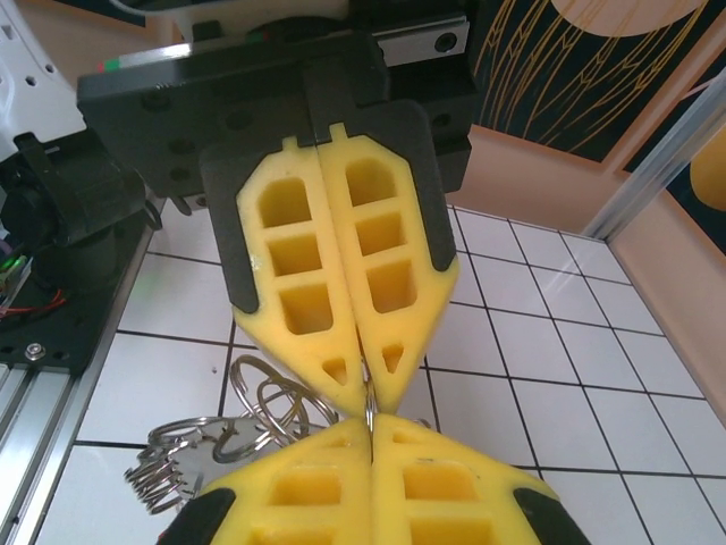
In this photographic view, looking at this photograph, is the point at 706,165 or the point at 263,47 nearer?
the point at 263,47

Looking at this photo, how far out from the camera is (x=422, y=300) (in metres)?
0.10

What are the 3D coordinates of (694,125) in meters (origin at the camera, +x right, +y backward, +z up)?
(0.507, -0.677, 0.232)

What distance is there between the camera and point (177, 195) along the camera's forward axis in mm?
137

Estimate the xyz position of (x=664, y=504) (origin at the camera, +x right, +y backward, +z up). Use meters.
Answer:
(0.302, -0.444, -0.227)

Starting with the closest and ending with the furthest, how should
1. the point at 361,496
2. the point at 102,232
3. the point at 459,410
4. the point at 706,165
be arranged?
the point at 361,496 → the point at 102,232 → the point at 459,410 → the point at 706,165

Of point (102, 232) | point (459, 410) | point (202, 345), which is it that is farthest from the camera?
point (459, 410)

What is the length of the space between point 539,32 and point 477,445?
0.52 meters

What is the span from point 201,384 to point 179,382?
1.7 cm

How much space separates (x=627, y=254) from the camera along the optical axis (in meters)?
0.79

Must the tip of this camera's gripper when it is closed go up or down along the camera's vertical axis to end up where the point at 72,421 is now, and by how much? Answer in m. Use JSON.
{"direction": "down", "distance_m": 0.073}

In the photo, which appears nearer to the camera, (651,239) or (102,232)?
(102,232)

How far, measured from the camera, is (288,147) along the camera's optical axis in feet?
0.33

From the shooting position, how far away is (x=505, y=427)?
44.8 cm

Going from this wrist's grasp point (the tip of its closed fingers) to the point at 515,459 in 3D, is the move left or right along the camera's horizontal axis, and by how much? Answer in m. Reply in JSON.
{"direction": "right", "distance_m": 0.145}

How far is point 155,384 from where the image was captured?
1.206 ft

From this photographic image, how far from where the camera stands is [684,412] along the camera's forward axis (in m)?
0.55

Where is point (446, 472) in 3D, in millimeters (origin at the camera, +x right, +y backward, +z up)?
(13, -70, -31)

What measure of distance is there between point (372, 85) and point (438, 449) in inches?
3.10

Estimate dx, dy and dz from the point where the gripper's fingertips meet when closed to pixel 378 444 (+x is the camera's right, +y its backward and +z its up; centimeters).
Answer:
(0.1, 1.6, 0.6)

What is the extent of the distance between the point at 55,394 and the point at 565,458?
460 mm

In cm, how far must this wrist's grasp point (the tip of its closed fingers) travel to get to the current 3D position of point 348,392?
1.1

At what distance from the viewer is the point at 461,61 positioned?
0.13 metres

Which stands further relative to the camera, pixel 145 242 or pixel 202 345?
pixel 145 242

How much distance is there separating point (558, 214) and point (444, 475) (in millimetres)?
822

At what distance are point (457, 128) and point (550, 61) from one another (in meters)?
0.58

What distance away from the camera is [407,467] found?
70mm
